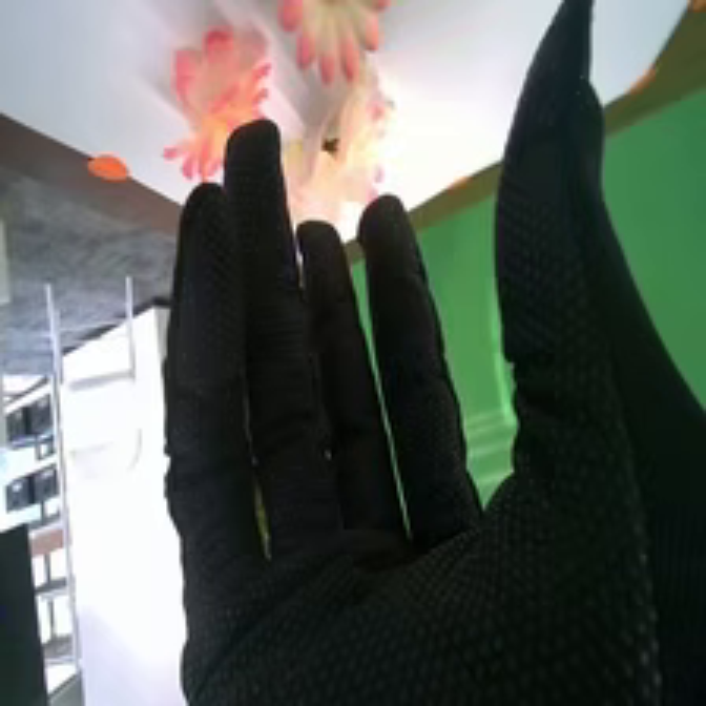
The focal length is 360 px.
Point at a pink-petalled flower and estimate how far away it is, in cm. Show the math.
Pixel: (219, 89)
Edges: (180, 99), (258, 107)
Size in pixels = sqrt((258 - 180)**2 + (107 - 99)**2) = 78 px
True size ~ 3.0 cm
Distance from the camera = focal length * true size / size in pixels = 360 * 3.0 / 78 = 13.8 cm
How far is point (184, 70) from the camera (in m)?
0.140
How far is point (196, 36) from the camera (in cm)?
13.6
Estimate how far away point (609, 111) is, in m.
0.287
